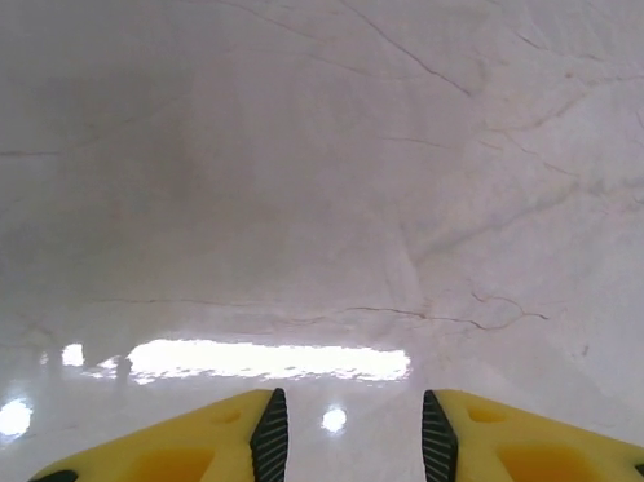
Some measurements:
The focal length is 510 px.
Q: Distance, the point at (521, 123) to the point at (301, 217), in cm?
A: approx. 7.6 cm
Q: Tell me the distance from the viewpoint to the point at (621, 184). Use cm.
A: approx. 17.4 cm
Q: Depth reading at the point at (301, 217), in cm?
A: approx. 13.4 cm
Q: Between the point at (49, 131) and the point at (184, 381), which is further from where the shot was taken?
A: the point at (184, 381)
Q: Distance of the point at (533, 455) from the lens, in cm?
A: approx. 7.0 cm
Q: Say the depth of the point at (524, 76). Use cm.
A: approx. 14.9 cm
Q: distance the point at (184, 381) and the point at (49, 131)
Use cm.
A: approx. 6.8 cm
